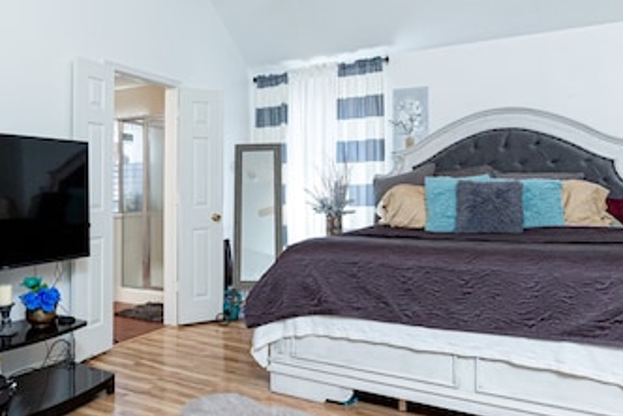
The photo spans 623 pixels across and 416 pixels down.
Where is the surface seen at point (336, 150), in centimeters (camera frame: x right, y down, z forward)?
(20, -56, 546)

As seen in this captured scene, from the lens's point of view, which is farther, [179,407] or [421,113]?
[421,113]

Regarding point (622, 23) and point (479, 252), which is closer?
point (479, 252)

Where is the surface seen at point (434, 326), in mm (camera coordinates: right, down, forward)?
(558, 567, 2837)

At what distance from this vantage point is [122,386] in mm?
3145

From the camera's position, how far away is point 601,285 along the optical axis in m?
2.59

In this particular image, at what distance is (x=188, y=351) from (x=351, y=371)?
1.40m

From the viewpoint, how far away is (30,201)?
2.85m

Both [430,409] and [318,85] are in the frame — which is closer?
[430,409]

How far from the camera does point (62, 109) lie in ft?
11.2

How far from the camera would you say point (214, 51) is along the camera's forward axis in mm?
5168

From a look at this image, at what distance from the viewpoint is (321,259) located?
3082 millimetres

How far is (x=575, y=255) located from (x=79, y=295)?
2.88 meters

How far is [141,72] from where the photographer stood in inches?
162

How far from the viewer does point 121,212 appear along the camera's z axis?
557 centimetres

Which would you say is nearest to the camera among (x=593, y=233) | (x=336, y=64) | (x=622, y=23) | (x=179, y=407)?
(x=179, y=407)

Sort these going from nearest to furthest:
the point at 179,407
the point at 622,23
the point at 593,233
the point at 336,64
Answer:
the point at 179,407, the point at 593,233, the point at 622,23, the point at 336,64

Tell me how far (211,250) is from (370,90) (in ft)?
6.89

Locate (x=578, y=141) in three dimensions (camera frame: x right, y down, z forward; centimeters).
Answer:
(196, -52, 462)

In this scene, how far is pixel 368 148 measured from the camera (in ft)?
17.4

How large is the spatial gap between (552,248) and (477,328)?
63 cm

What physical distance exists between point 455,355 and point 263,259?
296 cm

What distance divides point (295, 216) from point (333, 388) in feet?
8.83
